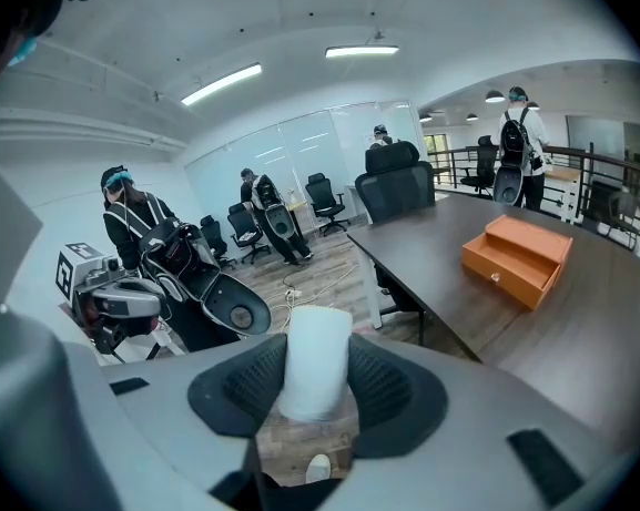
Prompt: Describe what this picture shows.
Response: A wide-angle view of an office shows a gripper in front of a white cylindrical object, an open orange box on a dark table, and several people wearing caps and carrying equipment.

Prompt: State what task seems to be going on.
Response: A gripper seems to be holding or picking up a white cylindrical object.

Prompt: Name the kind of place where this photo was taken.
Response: It was taken in an office or meeting area with desks, swivel chairs and a wood-look floor.

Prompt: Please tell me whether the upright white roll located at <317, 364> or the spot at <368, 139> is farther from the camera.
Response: The spot at <368, 139> is the farther one.

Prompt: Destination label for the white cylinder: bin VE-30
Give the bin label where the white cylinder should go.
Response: Bin VE-30

